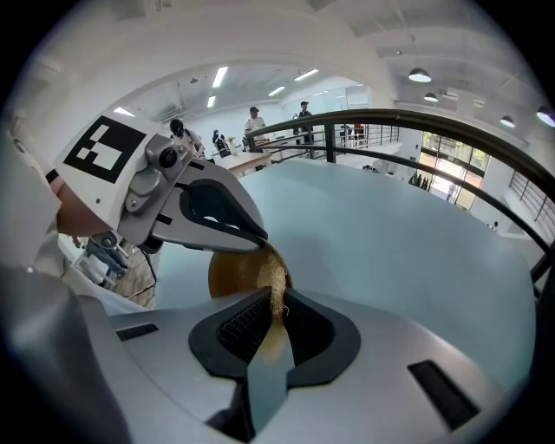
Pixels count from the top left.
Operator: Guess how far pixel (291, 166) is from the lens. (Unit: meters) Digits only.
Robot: 0.677
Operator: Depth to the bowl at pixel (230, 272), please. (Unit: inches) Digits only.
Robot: 5.8
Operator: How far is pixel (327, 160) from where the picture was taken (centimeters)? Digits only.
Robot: 87.0
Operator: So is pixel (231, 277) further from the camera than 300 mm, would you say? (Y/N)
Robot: N.
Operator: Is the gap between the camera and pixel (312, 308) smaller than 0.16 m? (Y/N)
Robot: Y.
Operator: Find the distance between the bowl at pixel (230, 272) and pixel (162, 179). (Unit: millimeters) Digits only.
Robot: 122
